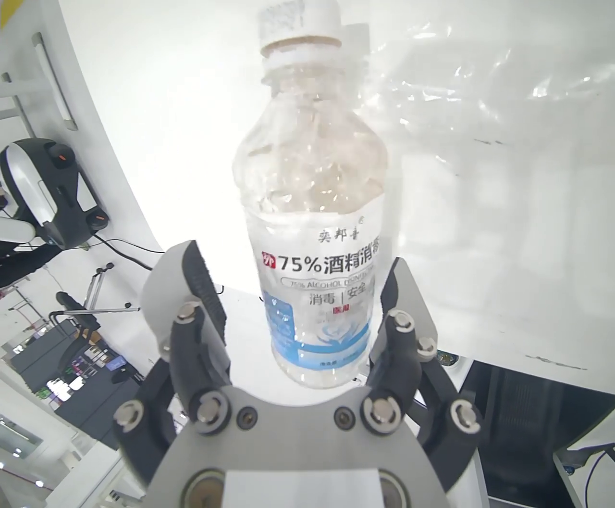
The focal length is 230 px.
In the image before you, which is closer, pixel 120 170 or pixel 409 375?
pixel 409 375

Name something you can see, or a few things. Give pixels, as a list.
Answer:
- clear bottle (312, 192)

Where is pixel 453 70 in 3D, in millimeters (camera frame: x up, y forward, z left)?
(73, 84, -61)

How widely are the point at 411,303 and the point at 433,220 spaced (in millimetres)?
50

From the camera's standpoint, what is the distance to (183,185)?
0.604 feet

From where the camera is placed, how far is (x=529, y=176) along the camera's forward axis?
9.1cm

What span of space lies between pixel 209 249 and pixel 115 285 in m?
2.58

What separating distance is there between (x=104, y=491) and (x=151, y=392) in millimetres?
5636

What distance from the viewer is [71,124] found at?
1179 mm

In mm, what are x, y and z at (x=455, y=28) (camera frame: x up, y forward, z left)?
(84, 77, -58)

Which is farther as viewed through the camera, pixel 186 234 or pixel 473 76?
pixel 186 234

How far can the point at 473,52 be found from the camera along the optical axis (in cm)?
7.8

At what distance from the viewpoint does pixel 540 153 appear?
0.09 meters

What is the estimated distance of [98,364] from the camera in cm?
389.2

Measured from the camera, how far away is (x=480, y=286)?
0.13 m

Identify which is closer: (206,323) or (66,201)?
(206,323)

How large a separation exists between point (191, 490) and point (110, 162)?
166.7cm

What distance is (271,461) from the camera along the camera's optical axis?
0.166ft
